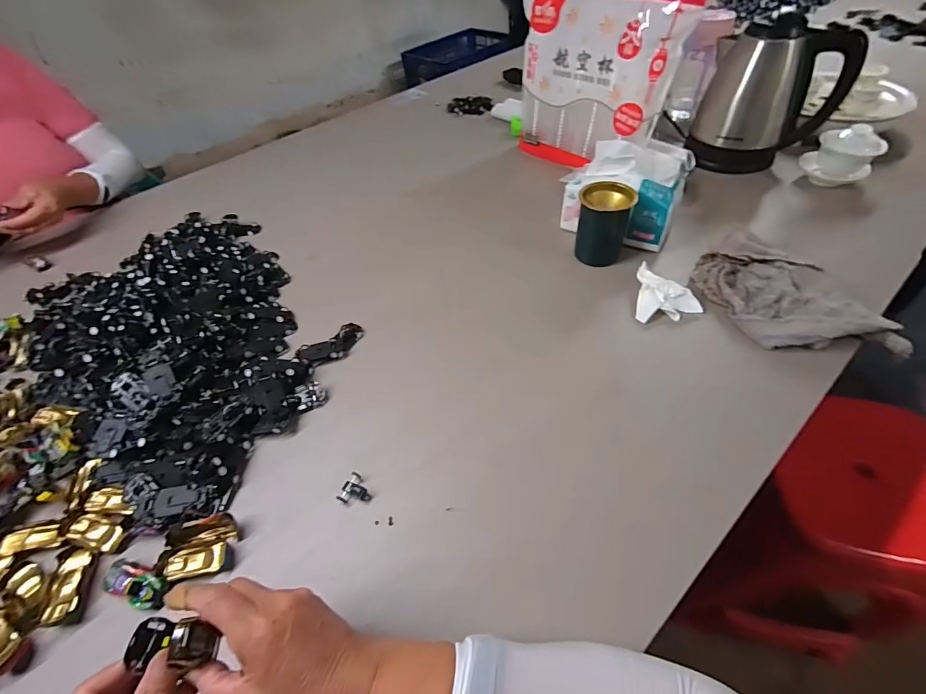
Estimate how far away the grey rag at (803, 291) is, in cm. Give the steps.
Edges: (727, 231), (907, 356)
Real size ~ 27.9 cm
Apparent size = sqrt((907 - 727)**2 + (356 - 231)**2) = 219 px
Focal length ~ 400 px
Depth = focal length * real size / apparent size = 400 * 27.9 / 219 = 51.0 cm
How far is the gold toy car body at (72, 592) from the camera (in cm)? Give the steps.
Edges: (80, 549), (59, 625)
Real size ~ 7.7 cm
Apparent size = sqrt((80 - 59)**2 + (625 - 549)**2) = 79 px
Depth = focal length * real size / apparent size = 400 * 7.7 / 79 = 39.0 cm
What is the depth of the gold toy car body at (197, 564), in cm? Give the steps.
Edges: (161, 571), (234, 554)
Real size ~ 7.3 cm
Apparent size = sqrt((234 - 161)**2 + (571 - 554)**2) = 75 px
Depth = focal length * real size / apparent size = 400 * 7.3 / 75 = 38.9 cm
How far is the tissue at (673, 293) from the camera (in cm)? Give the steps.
Edges: (635, 309), (703, 309)
Real size ~ 9.4 cm
Apparent size = 703 - 635 = 68 px
Depth = focal length * real size / apparent size = 400 * 9.4 / 68 = 55.3 cm
